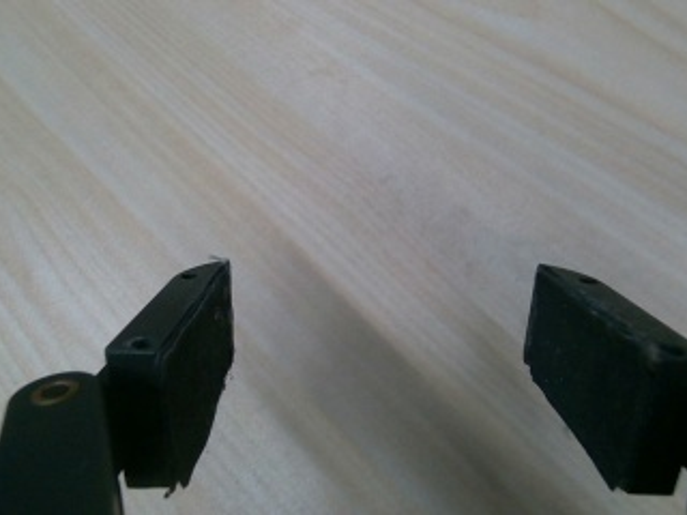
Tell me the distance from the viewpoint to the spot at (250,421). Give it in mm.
124 mm or so.
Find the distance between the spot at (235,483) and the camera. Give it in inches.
Depth: 4.8 in.
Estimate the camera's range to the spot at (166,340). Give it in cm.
I'd estimate 6.7 cm.
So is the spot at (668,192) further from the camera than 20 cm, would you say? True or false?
false
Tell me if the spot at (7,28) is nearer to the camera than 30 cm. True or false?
true
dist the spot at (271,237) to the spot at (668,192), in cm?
That's roughly 11.1 cm.
